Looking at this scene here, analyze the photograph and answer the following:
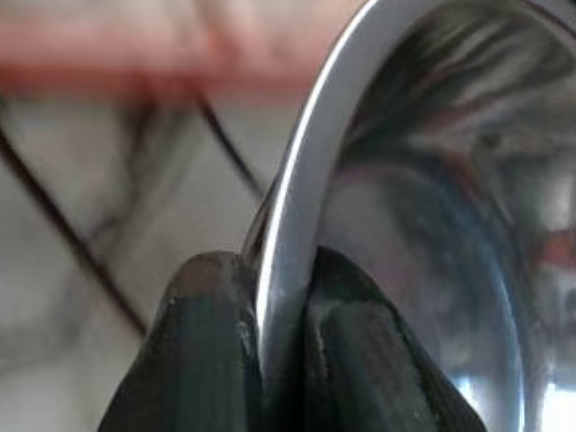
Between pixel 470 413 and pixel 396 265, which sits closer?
pixel 470 413

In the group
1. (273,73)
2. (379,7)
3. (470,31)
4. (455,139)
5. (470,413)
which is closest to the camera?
(470,413)

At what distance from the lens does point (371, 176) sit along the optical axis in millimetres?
152

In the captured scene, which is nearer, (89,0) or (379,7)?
(379,7)

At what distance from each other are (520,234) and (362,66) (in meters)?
0.10

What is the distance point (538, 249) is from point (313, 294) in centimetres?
12.0

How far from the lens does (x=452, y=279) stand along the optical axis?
0.564 ft

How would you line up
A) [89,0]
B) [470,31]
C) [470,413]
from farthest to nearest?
[89,0]
[470,31]
[470,413]

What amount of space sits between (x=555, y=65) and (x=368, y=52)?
82 mm

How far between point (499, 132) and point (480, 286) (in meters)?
0.04

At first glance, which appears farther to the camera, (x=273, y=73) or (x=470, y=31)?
(x=273, y=73)

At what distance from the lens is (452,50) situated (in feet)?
0.44

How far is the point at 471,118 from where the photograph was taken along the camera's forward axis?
0.523 ft

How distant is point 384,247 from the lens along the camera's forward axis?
158 mm

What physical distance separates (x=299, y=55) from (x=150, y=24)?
0.334 feet

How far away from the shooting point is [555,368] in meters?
0.18

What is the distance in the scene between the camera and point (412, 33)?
0.344 feet

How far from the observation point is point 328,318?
72 millimetres

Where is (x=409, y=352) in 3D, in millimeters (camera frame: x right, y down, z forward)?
(12, 14, 69)

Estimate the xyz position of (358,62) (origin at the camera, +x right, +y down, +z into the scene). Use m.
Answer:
(0.009, -0.021, 0.090)

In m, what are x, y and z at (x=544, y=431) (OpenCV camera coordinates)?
(0.066, 0.056, 0.178)

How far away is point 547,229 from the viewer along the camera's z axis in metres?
0.18
